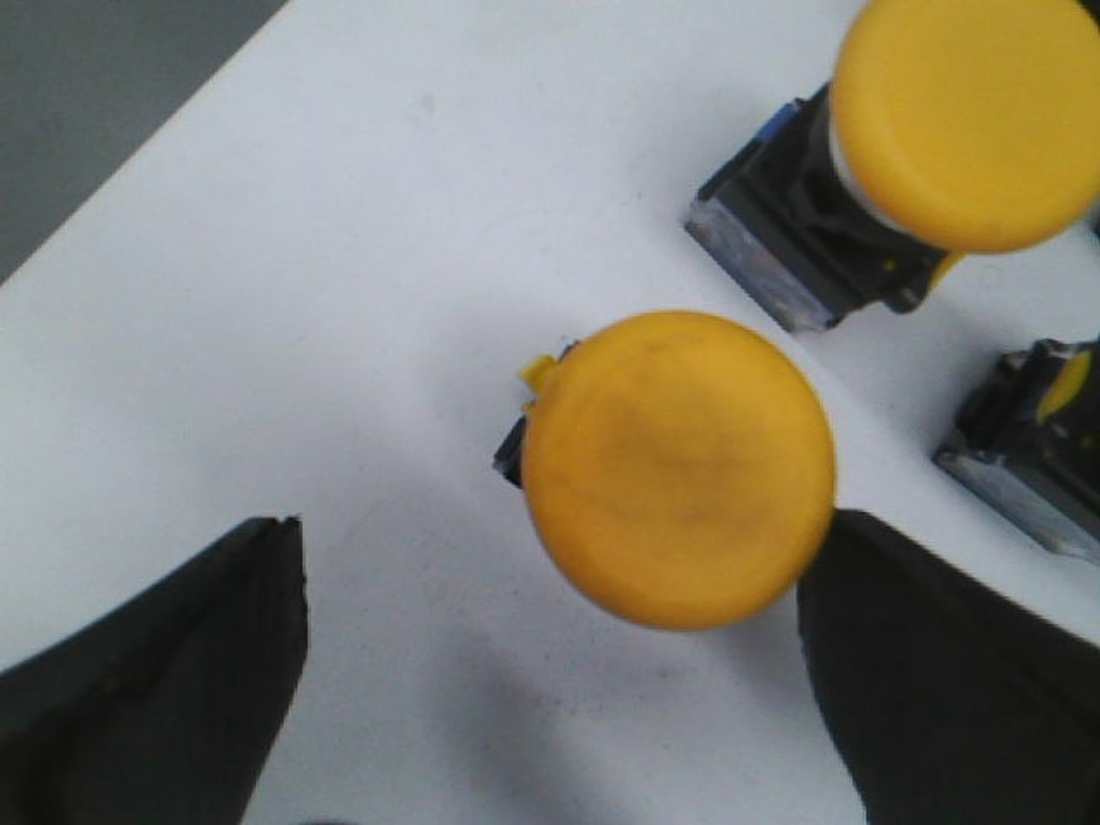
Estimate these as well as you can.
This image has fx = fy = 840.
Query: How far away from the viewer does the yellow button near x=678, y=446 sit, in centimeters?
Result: I'd say 9.9 cm.
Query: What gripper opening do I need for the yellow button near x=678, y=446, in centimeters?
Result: Best guess: 3.7 cm.
